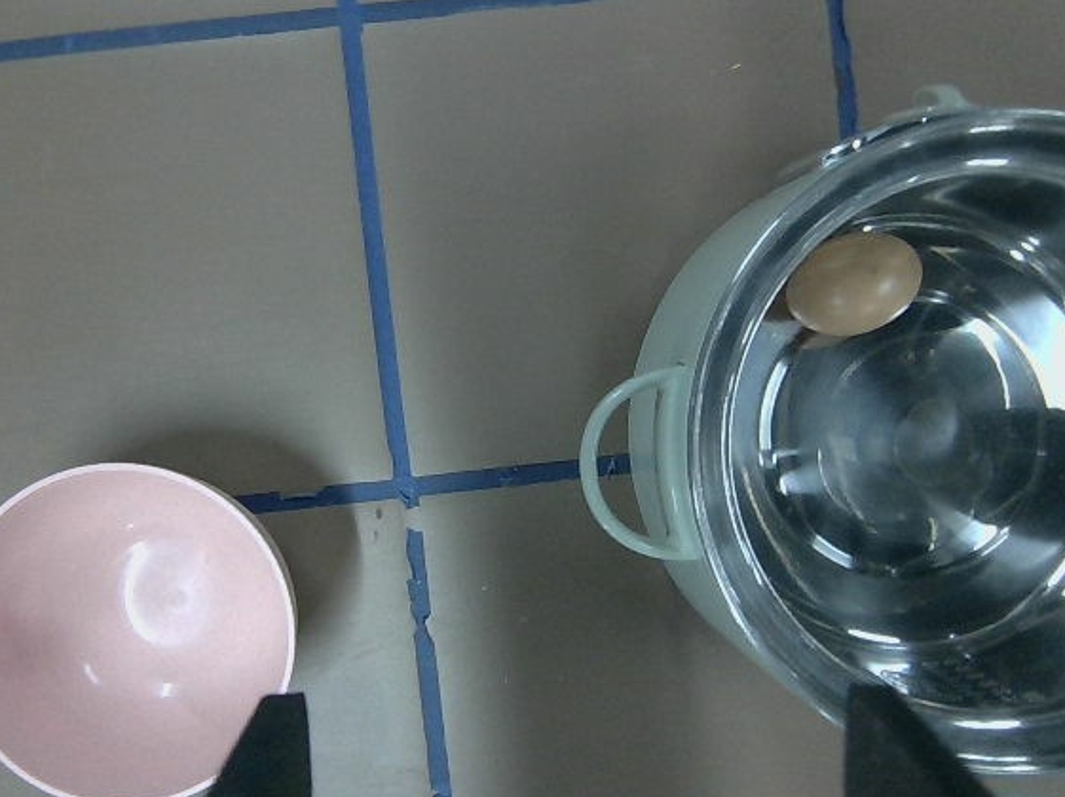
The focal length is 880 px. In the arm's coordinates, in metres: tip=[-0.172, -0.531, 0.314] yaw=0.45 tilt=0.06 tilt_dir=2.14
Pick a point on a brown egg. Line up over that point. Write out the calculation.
Brown egg: pixel (859, 281)
Where the gripper would land: (530, 478)
Gap right in the picture: about 0.144 m
Gap up in the picture: about 0.097 m
Picture right, in the arm's axes = (cos(yaw), sin(yaw)) = (cos(0.45), sin(0.45)) = (0.900, 0.435)
Picture up, in the arm's axes = (-sin(yaw), cos(yaw)) = (-0.435, 0.900)
Move = gap right * picture right + gap up * picture up = 0.144 * (0.900, 0.435) + 0.097 * (-0.435, 0.900) = (0.087, 0.150) m
Goal = tip + move = (-0.172, -0.531) + (0.087, 0.150) = (-0.085, -0.381) m
Distance to move = sqrt(0.087^2 + 0.150^2) = 0.173 m
Lined up to begin with (within 0.02 m)? 0.173 >= 0.02, so no
